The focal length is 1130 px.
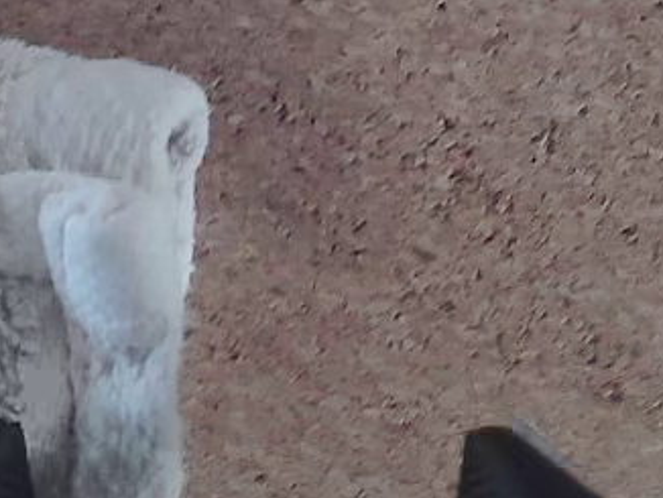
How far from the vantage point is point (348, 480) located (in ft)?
0.42

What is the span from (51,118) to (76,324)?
21 millimetres

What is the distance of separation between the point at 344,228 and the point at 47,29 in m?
0.04

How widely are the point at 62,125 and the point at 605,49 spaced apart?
0.06m

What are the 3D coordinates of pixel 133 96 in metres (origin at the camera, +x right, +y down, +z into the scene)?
(-0.020, -0.015, 0.111)

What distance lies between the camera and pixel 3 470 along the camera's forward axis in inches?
3.43

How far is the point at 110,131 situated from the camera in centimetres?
11.1

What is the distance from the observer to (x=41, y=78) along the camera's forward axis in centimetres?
11.3

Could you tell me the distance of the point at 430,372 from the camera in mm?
124

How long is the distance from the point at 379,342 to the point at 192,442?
0.03m

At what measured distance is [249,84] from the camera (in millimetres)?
121

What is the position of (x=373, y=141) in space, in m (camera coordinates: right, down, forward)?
(0.005, -0.012, 0.121)

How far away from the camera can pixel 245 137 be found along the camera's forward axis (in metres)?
0.12

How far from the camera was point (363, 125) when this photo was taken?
12.1cm

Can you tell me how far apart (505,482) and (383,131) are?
0.165ft

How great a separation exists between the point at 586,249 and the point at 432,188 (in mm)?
19

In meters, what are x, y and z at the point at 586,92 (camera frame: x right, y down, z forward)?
(0.028, -0.017, 0.118)

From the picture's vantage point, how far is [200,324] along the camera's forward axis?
0.413 ft
